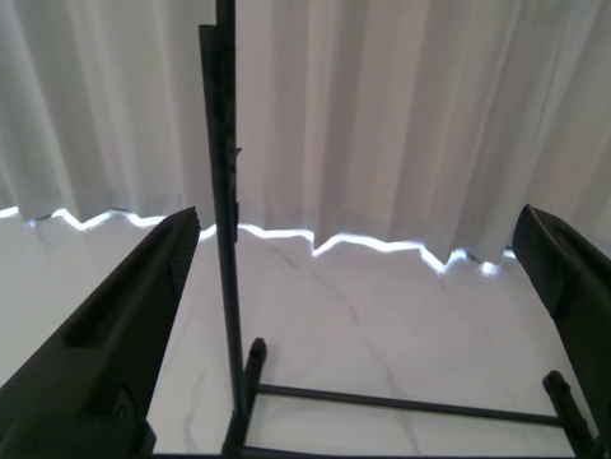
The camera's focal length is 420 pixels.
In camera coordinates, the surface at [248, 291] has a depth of 122.0 cm.
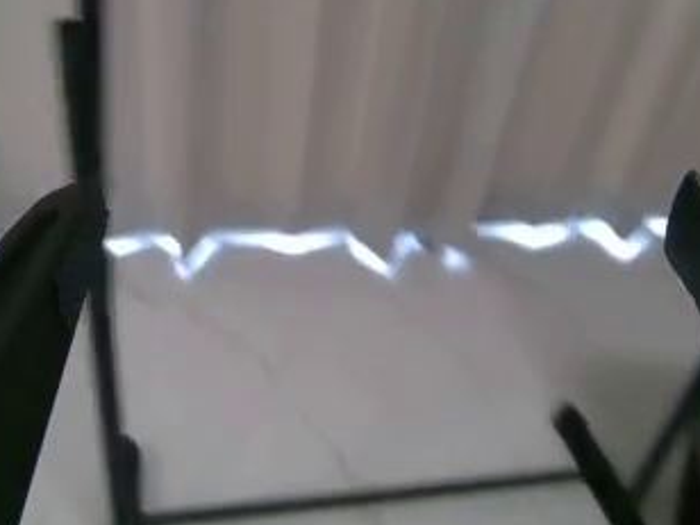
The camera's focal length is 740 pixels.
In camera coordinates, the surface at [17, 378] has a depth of 15.9 cm.
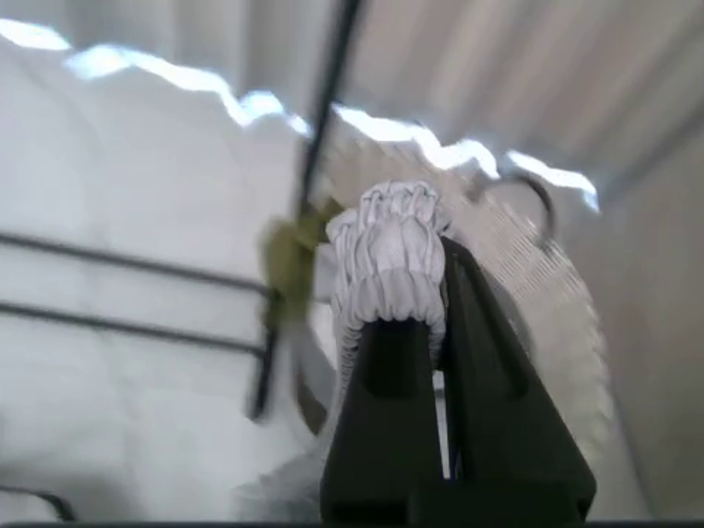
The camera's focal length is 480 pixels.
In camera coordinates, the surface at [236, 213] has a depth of 117.0 cm.
